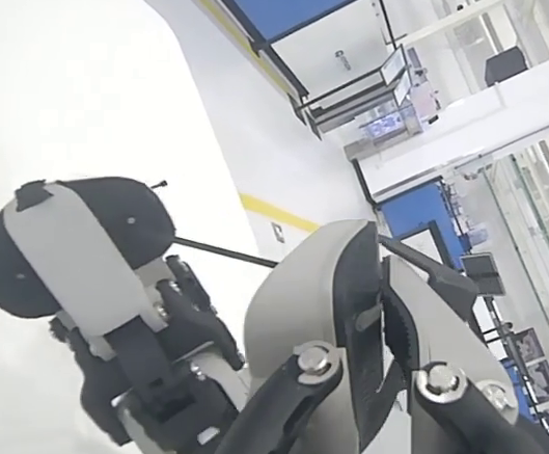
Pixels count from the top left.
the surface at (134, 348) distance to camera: 16.5cm.
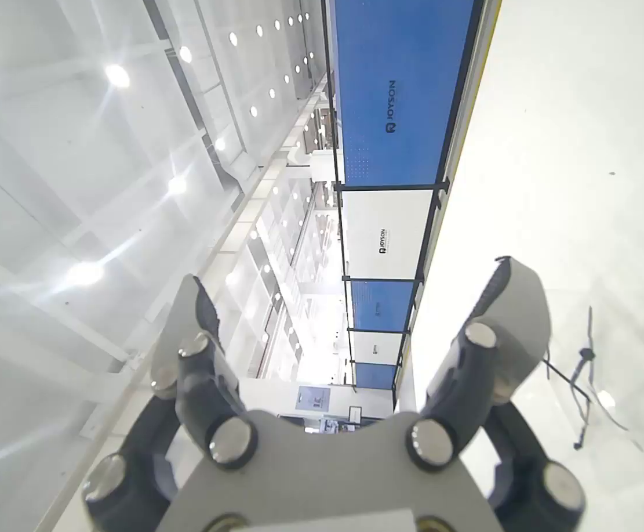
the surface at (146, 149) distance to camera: 319.2cm.
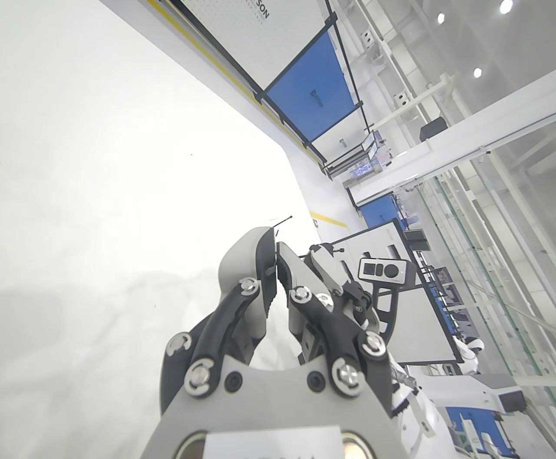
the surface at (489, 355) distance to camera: 312.7cm.
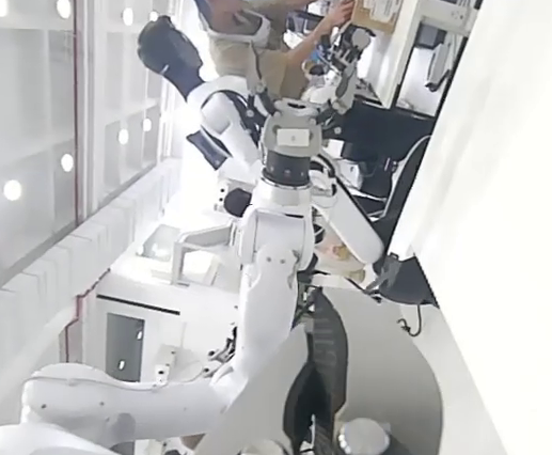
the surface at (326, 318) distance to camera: 11.6cm.
